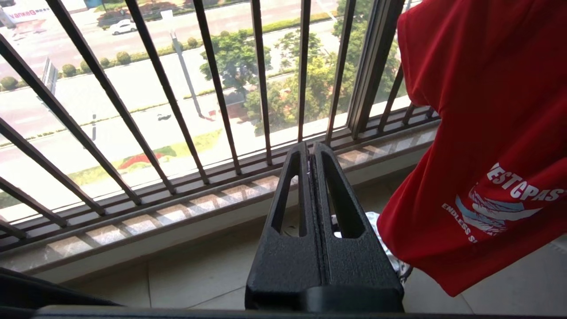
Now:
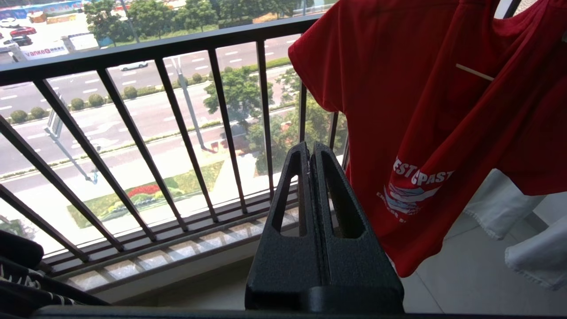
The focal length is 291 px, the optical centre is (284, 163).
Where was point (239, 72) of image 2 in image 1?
[236, 36]
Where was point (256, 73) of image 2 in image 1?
[253, 38]
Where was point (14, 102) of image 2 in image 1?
[3, 68]
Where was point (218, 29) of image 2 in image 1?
out of view
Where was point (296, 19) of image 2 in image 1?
out of view
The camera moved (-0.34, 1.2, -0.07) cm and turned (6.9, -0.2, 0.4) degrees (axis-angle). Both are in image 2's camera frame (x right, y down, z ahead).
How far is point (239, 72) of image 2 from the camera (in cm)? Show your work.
In image 1: (236, 36)
Lens distortion: small
Without the rotation = (236, 36) rotated by (-6.9, 0.2, -0.4) degrees = (238, 76)
Disparity in y = 76 - 72 = 4 px, too small to triangulate
Depth ≈ 79.2 cm
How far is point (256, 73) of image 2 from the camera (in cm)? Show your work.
In image 1: (253, 38)
Lens distortion: small
Without the rotation = (253, 38) rotated by (-6.9, 0.2, -0.4) degrees = (255, 78)
Disparity in y = 78 - 73 = 5 px, too small to triangulate
Depth ≈ 81.2 cm
